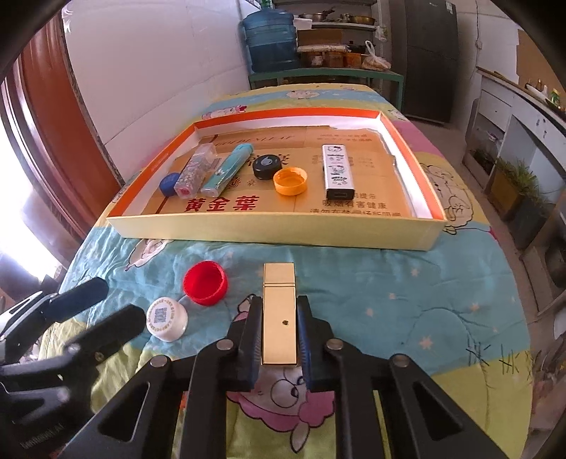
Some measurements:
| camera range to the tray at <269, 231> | 14.9 centimetres |
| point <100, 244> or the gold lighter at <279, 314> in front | the gold lighter at <279, 314> |
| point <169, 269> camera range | 15.6 centimetres |
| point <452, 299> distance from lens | 11.3 centimetres |
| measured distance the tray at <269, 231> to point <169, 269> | 8.6 centimetres |
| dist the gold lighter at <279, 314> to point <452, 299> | 12.0 centimetres |
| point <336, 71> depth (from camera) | 79.3 centimetres |
